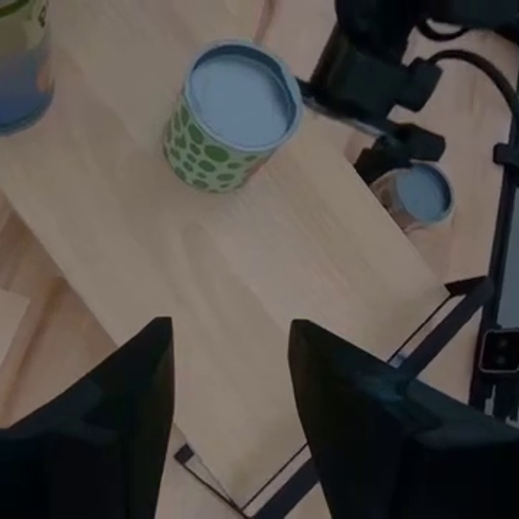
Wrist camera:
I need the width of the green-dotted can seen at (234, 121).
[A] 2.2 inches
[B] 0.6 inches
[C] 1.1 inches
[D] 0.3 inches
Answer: [A]
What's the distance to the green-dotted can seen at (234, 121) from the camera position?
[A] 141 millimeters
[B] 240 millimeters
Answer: [B]
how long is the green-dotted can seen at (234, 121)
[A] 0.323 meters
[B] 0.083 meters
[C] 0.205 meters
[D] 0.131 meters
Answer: [B]
